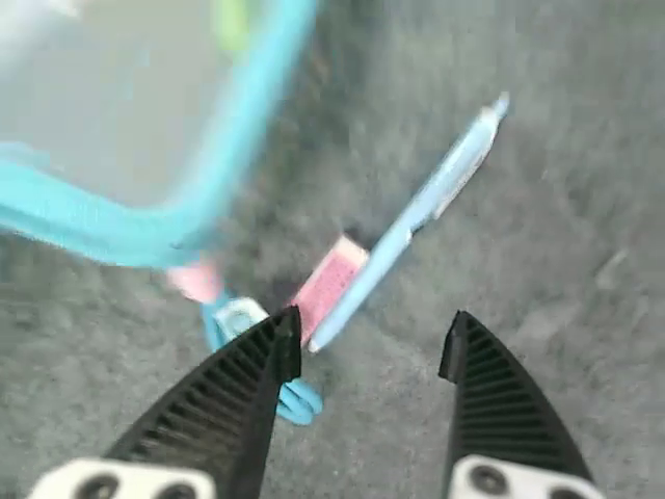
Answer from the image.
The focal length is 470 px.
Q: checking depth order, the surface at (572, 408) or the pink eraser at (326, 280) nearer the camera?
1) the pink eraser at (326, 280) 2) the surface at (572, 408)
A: 1) the pink eraser at (326, 280)
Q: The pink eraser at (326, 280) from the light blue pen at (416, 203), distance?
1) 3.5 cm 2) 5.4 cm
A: 2) 5.4 cm
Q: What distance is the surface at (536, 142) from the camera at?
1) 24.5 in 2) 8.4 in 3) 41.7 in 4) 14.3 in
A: 2) 8.4 in
